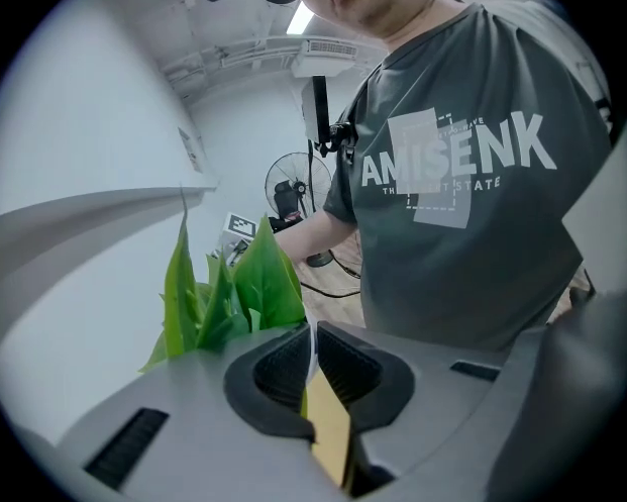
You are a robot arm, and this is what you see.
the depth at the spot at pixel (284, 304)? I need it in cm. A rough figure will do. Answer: 10
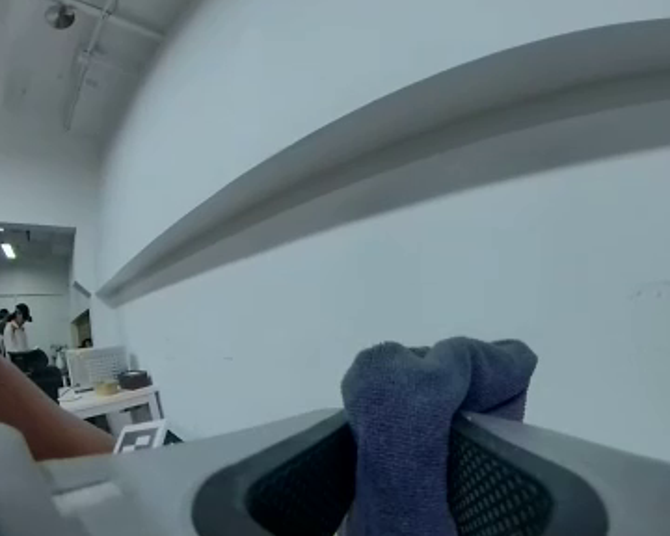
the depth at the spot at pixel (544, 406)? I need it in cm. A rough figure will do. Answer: 40
